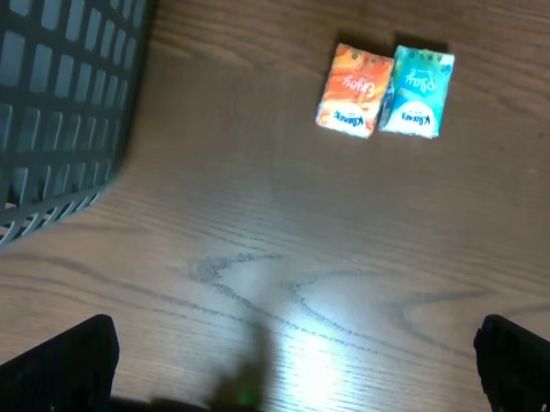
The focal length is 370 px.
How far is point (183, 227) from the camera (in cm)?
38.9
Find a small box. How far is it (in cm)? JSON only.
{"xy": [423, 66], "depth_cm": 32.4}
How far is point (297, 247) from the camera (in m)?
0.39
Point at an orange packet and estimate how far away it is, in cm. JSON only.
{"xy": [360, 74], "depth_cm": 33.0}
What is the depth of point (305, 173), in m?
0.38
